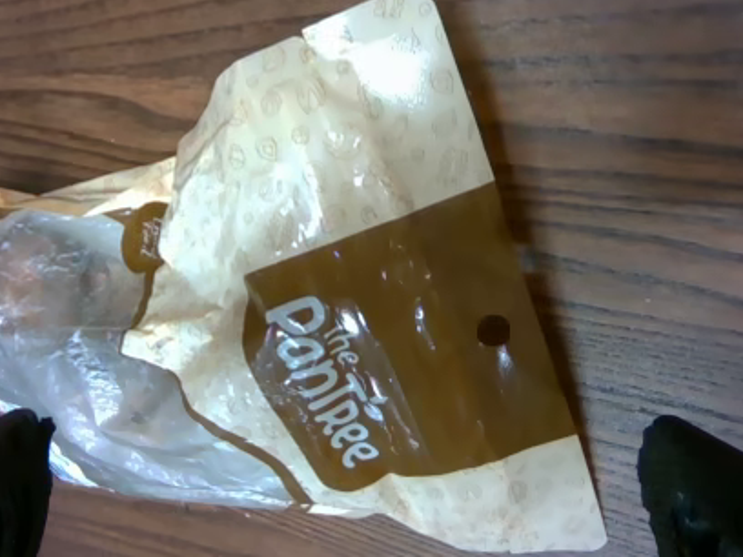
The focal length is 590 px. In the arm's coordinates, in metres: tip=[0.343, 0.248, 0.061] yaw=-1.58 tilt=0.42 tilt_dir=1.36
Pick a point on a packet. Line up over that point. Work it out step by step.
Packet: at (248, 303)
Going straight down, the gripper lands at: (436, 322)
Offset right in the image ≈ -0.046 m
Offset up in the image ≈ -0.001 m
Image right, in the arm's axes = (cos(yaw), sin(yaw)) = (cos(-1.58), sin(-1.58)) = (-0.009, -1.000)
Image up, in the arm's axes = (-sin(yaw), cos(yaw)) = (1.000, -0.009)
Move = offset right × image right + offset up × image up = -0.046 × (-0.009, -1.000) + (-0.001) × (1.000, -0.009) = (-0.001, 0.046) m
Goal = tip + move = (0.343, 0.248) + (-0.001, 0.046) = (0.342, 0.294) m
Length of the move = √((-0.001)² + 0.046²) = 0.046 m
Already lined up (within 0.02 m)? 0.046 ≥ 0.02, so no
